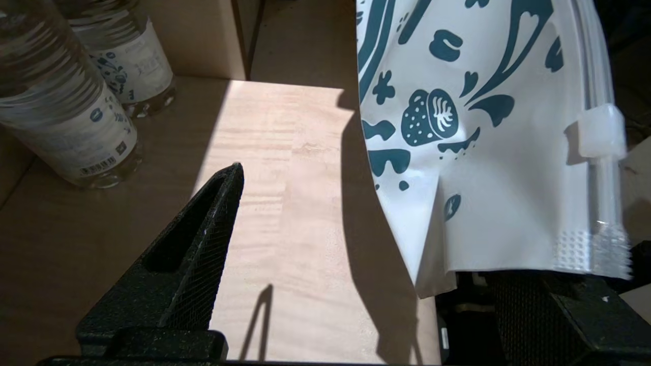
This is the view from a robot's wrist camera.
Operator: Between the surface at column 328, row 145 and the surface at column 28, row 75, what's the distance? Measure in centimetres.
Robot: 21.4 cm
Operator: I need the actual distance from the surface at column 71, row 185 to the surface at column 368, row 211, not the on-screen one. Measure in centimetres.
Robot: 25.3 cm
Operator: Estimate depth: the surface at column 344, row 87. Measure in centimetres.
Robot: 36.0 cm
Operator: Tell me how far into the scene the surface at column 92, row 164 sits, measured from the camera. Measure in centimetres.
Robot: 24.9 cm
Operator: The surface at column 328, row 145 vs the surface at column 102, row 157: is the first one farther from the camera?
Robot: Yep
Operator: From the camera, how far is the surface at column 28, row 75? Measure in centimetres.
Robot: 18.6 cm
